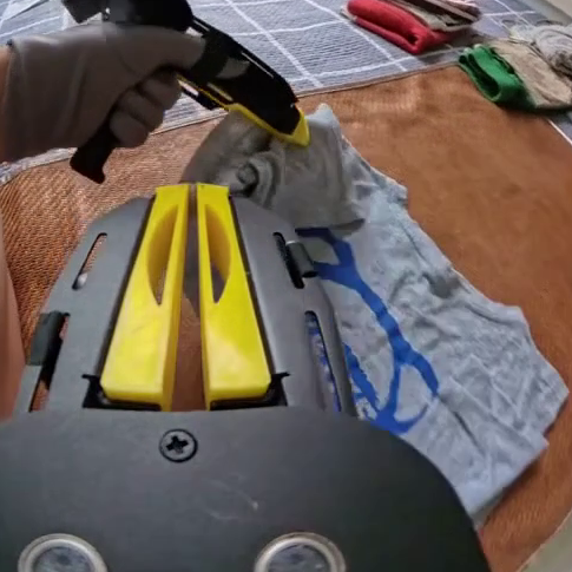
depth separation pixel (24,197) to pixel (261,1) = 31.4 cm
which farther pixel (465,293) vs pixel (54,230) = pixel (465,293)
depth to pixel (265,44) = 54.8 cm
